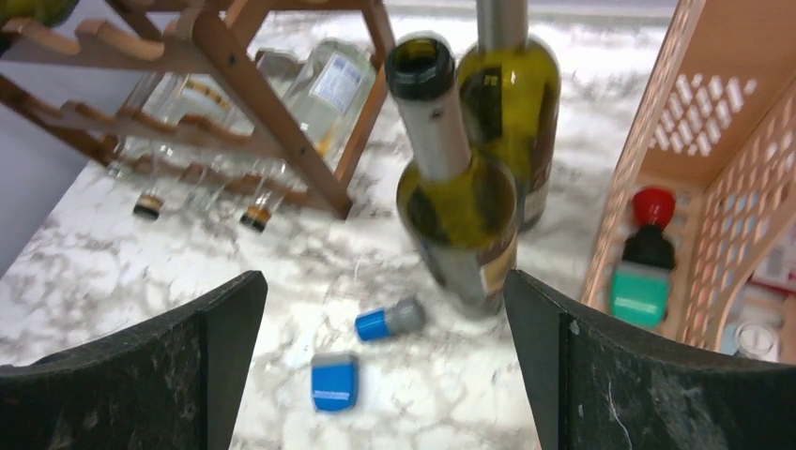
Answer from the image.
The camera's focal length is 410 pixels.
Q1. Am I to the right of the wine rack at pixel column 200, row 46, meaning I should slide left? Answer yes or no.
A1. yes

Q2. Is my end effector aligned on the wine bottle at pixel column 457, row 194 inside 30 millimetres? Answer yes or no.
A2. no

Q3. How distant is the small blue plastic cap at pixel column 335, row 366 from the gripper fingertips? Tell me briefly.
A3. 271 millimetres from the fingertips.

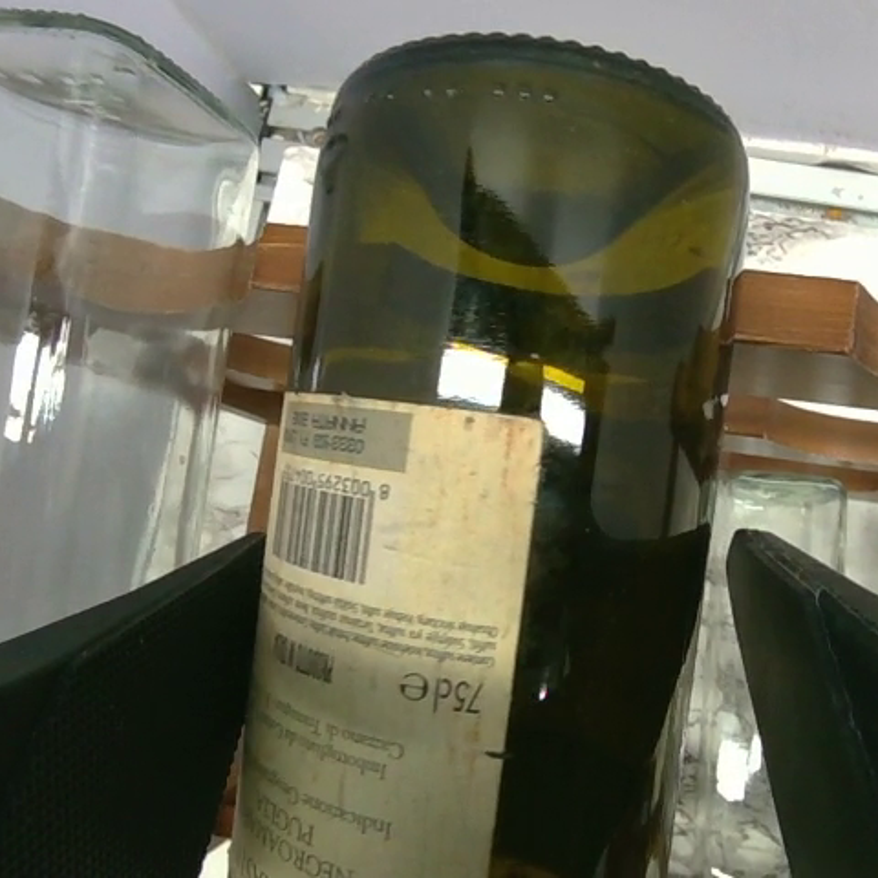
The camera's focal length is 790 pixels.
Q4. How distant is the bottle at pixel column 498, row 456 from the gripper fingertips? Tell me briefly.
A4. 48 millimetres from the fingertips.

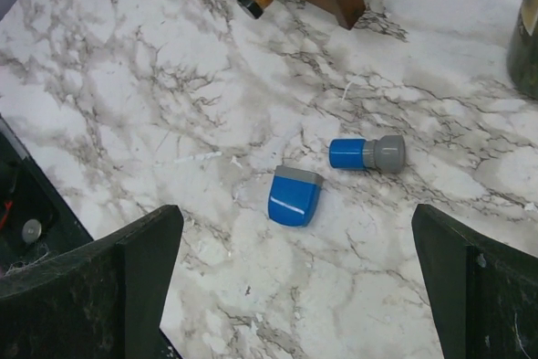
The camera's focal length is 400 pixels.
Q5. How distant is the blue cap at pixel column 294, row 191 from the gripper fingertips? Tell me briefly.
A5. 211 millimetres from the fingertips.

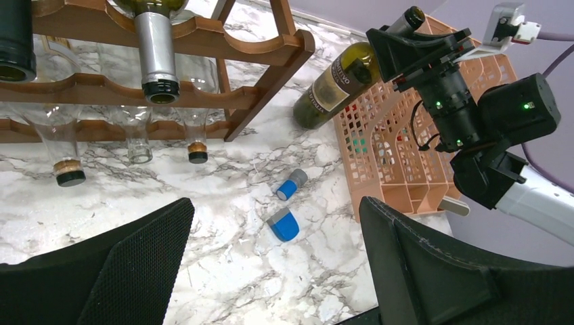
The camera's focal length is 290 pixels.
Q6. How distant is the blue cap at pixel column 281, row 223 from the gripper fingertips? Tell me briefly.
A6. 378 millimetres from the fingertips.

